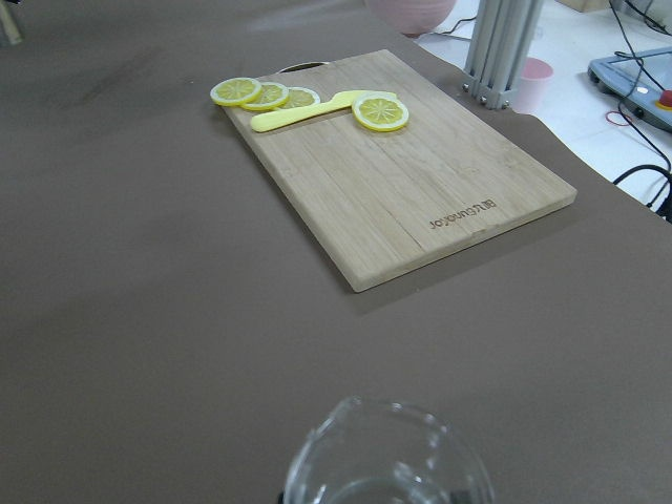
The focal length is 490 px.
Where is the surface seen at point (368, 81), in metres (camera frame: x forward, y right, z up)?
(0.579, 0.037, 0.202)

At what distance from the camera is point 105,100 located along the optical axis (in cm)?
56.3

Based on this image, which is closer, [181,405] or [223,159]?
[181,405]

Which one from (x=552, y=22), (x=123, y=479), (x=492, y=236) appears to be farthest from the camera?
(x=552, y=22)

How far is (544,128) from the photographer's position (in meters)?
0.535

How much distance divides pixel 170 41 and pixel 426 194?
46.3 centimetres

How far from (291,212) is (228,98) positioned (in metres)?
0.177

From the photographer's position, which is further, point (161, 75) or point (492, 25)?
point (161, 75)

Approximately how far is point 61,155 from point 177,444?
0.339m

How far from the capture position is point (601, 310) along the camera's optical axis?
14.77 inches

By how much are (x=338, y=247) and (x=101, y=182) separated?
0.244 metres

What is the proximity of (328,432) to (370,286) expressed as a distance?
12.1 centimetres

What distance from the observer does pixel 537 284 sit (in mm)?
391

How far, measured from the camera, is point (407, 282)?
0.388 metres

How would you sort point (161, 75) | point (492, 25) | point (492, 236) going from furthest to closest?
point (161, 75), point (492, 25), point (492, 236)

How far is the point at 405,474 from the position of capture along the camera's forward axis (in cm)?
27.7

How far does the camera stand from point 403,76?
0.590m

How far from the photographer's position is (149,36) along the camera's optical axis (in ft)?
2.250

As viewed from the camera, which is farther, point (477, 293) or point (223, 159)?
point (223, 159)

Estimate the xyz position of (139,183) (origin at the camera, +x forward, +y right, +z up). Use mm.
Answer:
(461, -188, 64)

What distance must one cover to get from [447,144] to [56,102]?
44.4 cm

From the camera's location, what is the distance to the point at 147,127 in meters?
0.526

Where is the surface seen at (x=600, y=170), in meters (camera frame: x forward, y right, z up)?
(0.678, 0.368, 0.112)
